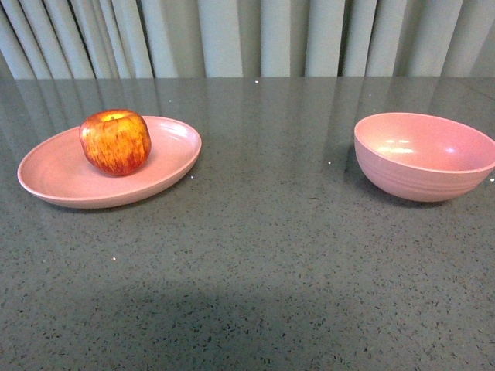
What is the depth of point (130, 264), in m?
0.245
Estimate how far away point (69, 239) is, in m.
0.271
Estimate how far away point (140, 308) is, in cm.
21.3
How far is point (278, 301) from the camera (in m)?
0.218
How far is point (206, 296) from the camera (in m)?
0.221
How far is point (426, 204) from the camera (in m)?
0.302
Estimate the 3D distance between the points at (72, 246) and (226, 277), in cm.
14.0
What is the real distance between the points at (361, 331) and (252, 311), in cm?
7.3
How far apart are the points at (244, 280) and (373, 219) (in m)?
0.141
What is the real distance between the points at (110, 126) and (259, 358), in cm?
25.3
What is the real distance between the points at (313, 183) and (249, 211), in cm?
8.8
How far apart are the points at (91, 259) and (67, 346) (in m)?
0.074
